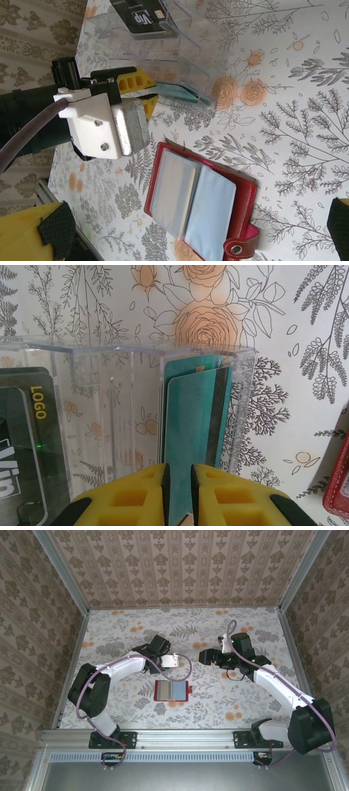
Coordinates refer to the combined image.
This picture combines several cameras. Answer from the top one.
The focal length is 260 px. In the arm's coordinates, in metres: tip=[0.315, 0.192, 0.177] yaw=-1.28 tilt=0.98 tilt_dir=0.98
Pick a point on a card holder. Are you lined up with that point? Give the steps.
Card holder: pixel (201, 204)
Where the gripper would land if it went straight down: (339, 192)
Gap right in the picture ~ -0.145 m
Gap up in the picture ~ -0.014 m
Picture right, in the arm's axes = (cos(yaw), sin(yaw)) = (cos(-1.28), sin(-1.28)) = (0.287, -0.958)
Picture up, in the arm's axes = (-sin(yaw), cos(yaw)) = (0.958, 0.287)
Move = gap right * picture right + gap up * picture up = -0.145 * (0.287, -0.958) + (-0.014) * (0.958, 0.287) = (-0.055, 0.135) m
New position = tip + move = (0.315, 0.192) + (-0.055, 0.135) = (0.260, 0.327) m
Distance to move = sqrt((-0.055)**2 + 0.135**2) = 0.146 m
Lined up (within 0.02 m)? 0.146 >= 0.02, so no
